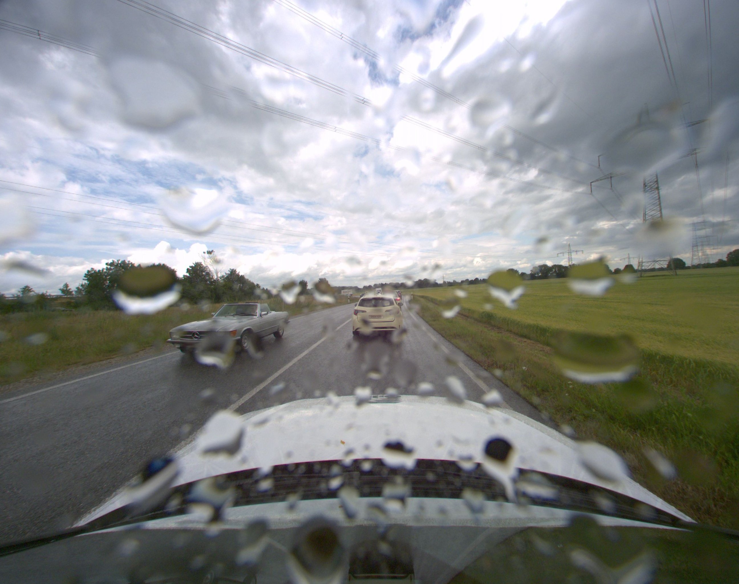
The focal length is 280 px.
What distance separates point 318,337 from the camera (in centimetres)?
972

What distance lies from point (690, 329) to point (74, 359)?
19.5m

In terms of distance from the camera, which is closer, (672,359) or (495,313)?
(672,359)

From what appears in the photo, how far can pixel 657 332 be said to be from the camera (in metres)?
9.31

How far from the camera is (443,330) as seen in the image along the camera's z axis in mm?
10545

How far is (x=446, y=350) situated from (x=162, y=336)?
11.3 metres

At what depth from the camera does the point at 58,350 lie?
829 cm

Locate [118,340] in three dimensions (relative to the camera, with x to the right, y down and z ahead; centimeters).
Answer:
(-947, 184, 1023)

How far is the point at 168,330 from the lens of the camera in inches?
504

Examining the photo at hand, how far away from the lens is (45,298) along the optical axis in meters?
41.0

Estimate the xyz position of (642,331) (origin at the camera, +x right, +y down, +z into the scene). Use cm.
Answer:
(928, 141, 957)

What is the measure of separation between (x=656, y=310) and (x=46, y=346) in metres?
27.5

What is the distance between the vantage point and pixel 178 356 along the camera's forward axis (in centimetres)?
705

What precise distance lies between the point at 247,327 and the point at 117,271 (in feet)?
261

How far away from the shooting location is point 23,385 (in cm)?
493

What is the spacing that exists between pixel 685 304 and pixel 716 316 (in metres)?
6.99

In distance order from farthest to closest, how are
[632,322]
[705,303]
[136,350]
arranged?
[705,303], [632,322], [136,350]

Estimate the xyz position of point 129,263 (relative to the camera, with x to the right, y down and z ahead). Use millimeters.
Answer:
(-57214, -6086, 64498)

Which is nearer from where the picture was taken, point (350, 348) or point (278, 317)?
point (350, 348)

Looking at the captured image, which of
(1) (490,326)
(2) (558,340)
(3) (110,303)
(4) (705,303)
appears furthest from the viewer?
(3) (110,303)

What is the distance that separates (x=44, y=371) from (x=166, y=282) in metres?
75.8

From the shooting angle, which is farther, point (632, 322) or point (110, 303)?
point (110, 303)

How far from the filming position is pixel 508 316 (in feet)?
47.0
